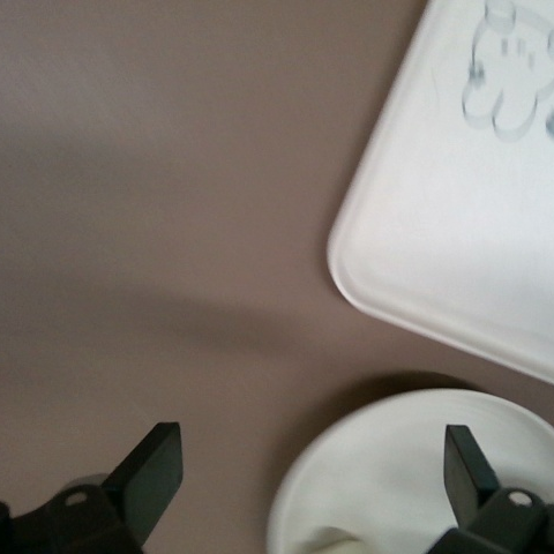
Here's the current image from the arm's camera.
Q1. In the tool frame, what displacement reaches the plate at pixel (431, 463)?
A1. Right by 68 mm, then down by 65 mm, then forward by 118 mm

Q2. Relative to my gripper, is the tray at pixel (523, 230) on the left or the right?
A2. Right

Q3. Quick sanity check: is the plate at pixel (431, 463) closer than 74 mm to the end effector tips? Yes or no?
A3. No

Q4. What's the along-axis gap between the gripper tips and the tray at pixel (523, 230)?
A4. 107 mm

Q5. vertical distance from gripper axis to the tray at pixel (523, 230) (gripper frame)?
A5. Up by 84 mm

